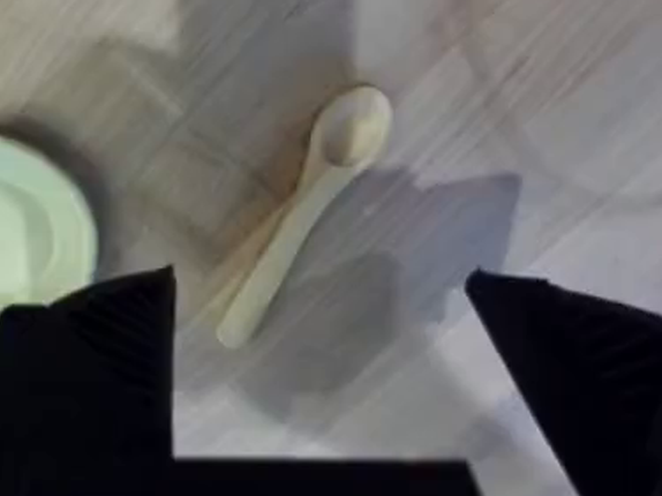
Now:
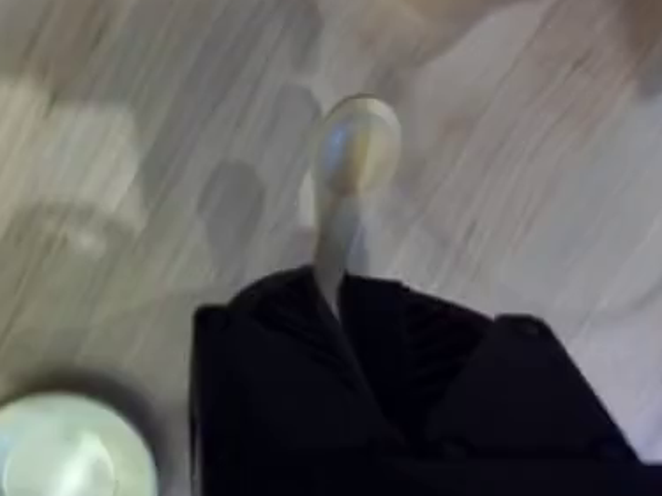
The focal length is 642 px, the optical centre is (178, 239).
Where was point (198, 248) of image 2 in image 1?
[201, 6]
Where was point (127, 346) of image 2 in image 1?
[93, 107]
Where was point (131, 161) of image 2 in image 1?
out of view
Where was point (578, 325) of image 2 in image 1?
[591, 208]
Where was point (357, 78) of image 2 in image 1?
out of view
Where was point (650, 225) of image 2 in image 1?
out of view
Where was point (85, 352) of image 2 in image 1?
[43, 101]
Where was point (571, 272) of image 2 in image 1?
[606, 147]
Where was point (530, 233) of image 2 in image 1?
[579, 90]
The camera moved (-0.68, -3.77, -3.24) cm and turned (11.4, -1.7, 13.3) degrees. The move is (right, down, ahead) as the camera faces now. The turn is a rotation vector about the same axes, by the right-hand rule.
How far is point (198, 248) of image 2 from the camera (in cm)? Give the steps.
Same point in image 1: (201, 6)
Lens distortion: small
Corrected for the turn = (201, 6) rotated by (-11.4, 1.7, -13.3) degrees = (181, 140)
Disparity in y = 140 - 248 = -108 px
Pixels from centre = 140 - 239 = -99 px
Depth = (focal length × move down - pixels from centre × move ahead) / disparity = (642 × (-3.77) - (-99) × (-3.24)) / (-108) = (-2420.34 - 320.76) / (-108) = -2741.1 / (-108) = 25.4 cm
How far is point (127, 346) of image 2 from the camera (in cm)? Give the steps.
Same point in image 1: (93, 107)
Lens distortion: small
Corrected for the turn = (93, 107) rotated by (-11.4, 1.7, -13.3) degrees = (101, 256)
Disparity in y = 256 - 346 = -90 px
Pixels from centre = 256 - 239 = 17 px
Depth = (focal length × move down - pixels from centre × move ahead) / disparity = (642 × (-3.77) - 17 × (-3.24)) / (-90) = (-2420.34 - (-55.08)) / (-90) = -2365.26 / (-90) = 26.3 cm
